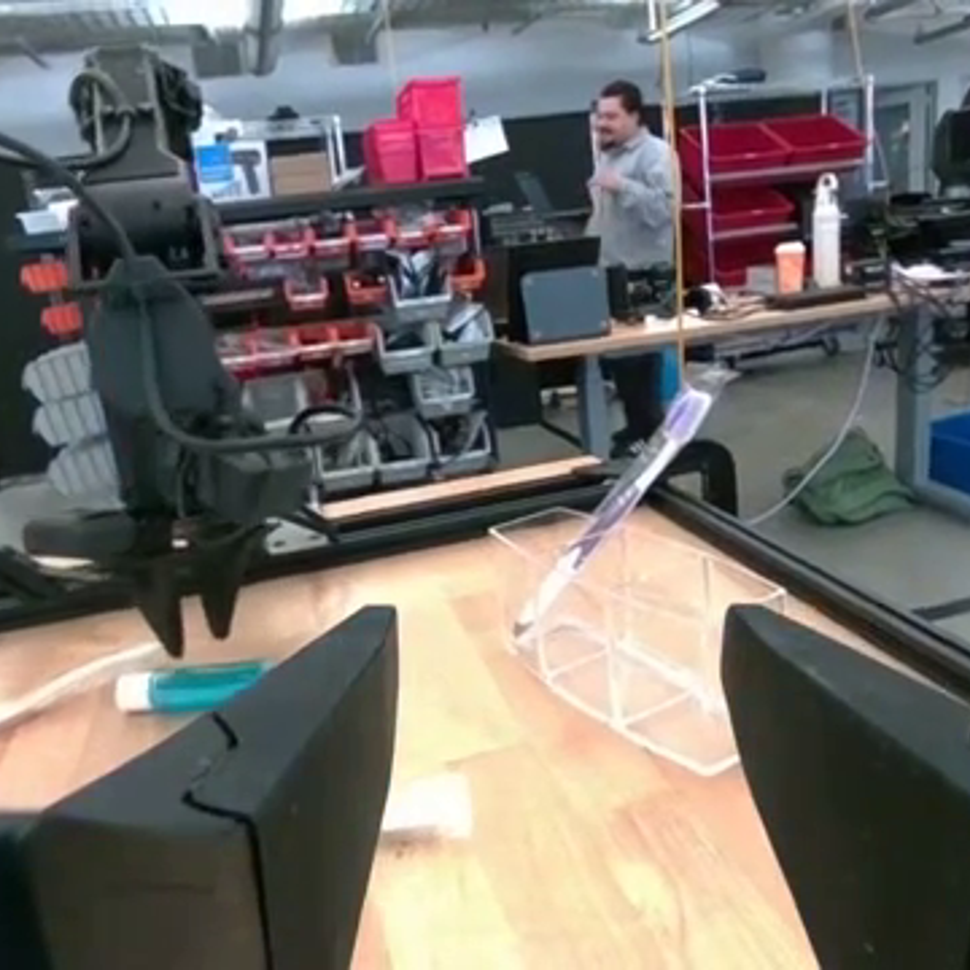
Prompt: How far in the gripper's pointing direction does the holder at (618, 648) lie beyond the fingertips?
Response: 33.6 cm

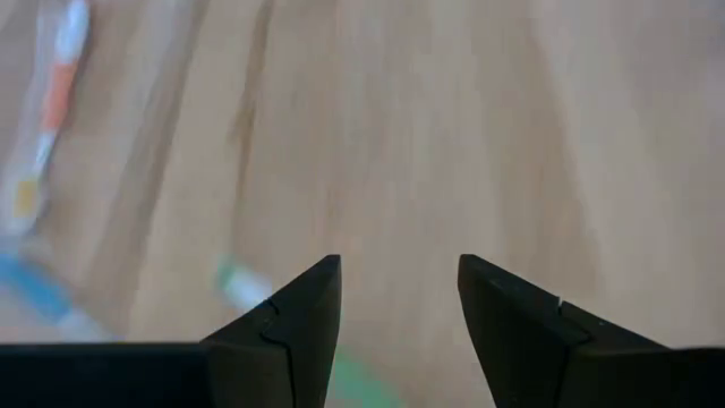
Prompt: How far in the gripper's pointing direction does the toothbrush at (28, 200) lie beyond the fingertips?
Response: 9.3 cm

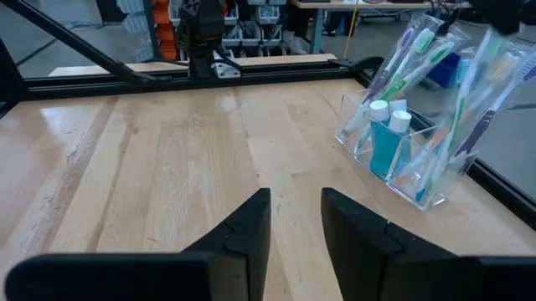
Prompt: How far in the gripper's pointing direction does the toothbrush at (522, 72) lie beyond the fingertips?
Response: 17.7 cm

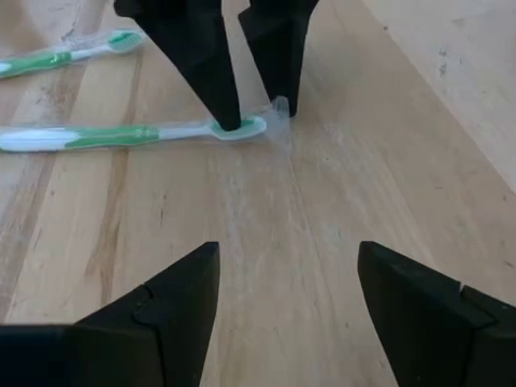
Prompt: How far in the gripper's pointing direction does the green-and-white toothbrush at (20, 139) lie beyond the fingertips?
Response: 12.6 cm

